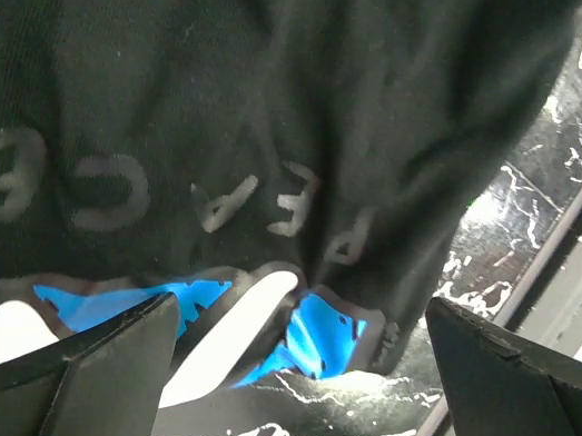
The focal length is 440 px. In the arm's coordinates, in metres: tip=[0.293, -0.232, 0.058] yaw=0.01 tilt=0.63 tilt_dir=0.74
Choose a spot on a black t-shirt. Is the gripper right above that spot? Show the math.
Black t-shirt: pixel (169, 132)
Going straight down, the gripper lands at: (249, 250)
Error right in the image ≈ -0.034 m
Error up in the image ≈ 0.060 m
Image right, in the arm's axes = (cos(yaw), sin(yaw)) = (cos(0.01), sin(0.01)) = (1.000, 0.010)
Image up, in the arm's axes = (-sin(yaw), cos(yaw)) = (-0.010, 1.000)
Move = error right × image right + error up × image up = -0.034 × (1.000, 0.010) + 0.060 × (-0.010, 1.000) = (-0.035, 0.060) m
Goal = tip + move = (0.293, -0.232) + (-0.035, 0.060) = (0.258, -0.172) m
Length of the move = √((-0.035)² + 0.060²) = 0.069 m
Lined up (within 0.02 m)? 0.069 ≥ 0.02, so no
